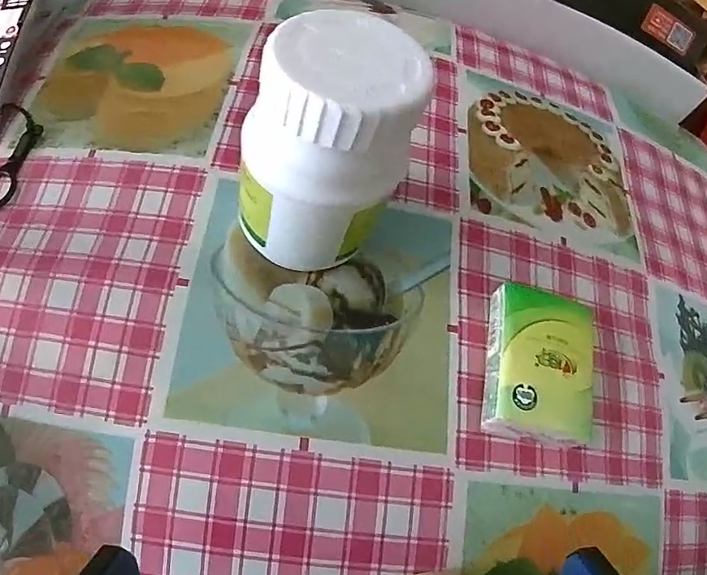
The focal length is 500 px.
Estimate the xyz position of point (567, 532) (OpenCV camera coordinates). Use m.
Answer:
(0.095, 0.102, 0.184)

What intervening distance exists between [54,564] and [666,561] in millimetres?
279

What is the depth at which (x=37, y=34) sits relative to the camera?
9.82 inches

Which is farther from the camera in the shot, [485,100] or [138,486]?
[485,100]

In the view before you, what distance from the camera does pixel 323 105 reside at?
0.418 ft

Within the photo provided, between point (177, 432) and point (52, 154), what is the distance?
157 mm

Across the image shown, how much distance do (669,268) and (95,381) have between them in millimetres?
315

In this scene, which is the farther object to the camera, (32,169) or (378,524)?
(32,169)

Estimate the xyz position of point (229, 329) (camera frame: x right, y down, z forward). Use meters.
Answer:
(-0.050, 0.016, 0.196)

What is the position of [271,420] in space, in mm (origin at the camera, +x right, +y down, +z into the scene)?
(-31, 50, 182)

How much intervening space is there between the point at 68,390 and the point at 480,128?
24.9 cm

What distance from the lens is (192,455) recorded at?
0.558ft

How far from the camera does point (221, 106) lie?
244mm

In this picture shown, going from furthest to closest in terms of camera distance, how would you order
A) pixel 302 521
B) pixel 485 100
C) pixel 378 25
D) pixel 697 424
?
1. pixel 485 100
2. pixel 697 424
3. pixel 302 521
4. pixel 378 25

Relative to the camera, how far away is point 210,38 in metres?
0.265

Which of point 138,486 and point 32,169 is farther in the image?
point 32,169

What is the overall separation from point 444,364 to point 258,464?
8.8 cm

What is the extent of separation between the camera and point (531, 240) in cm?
24.8

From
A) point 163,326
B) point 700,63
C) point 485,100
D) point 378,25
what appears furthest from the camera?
point 700,63

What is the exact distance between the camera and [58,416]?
16.4 centimetres

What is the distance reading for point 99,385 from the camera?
0.173 meters

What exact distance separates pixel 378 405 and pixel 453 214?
4.17 inches

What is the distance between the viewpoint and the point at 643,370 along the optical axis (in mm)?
231
